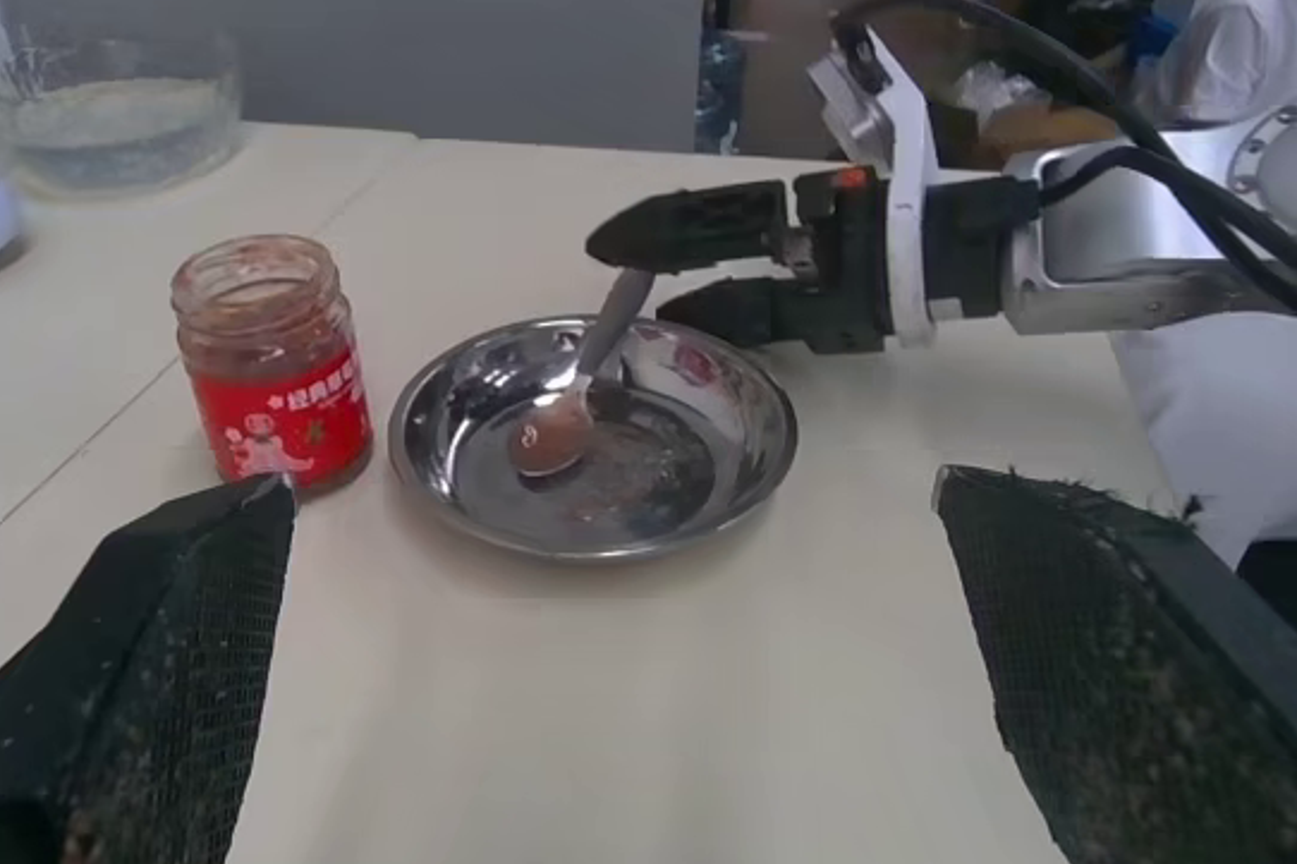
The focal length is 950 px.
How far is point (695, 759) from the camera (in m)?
0.245
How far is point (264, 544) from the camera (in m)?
0.091
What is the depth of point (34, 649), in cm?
6.4
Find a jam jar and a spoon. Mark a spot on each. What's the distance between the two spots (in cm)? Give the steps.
Jam jar: at (266, 333), depth ≈ 29.5 cm
Spoon: at (549, 441), depth ≈ 34.0 cm
Gap across the image ≈ 9.5 cm
Depth gap = 34.0 - 29.5 = 4.5 cm
Distance = √(gap across the image² + depth gap²) = √(9.5² + 4.5²) = 10.5 cm
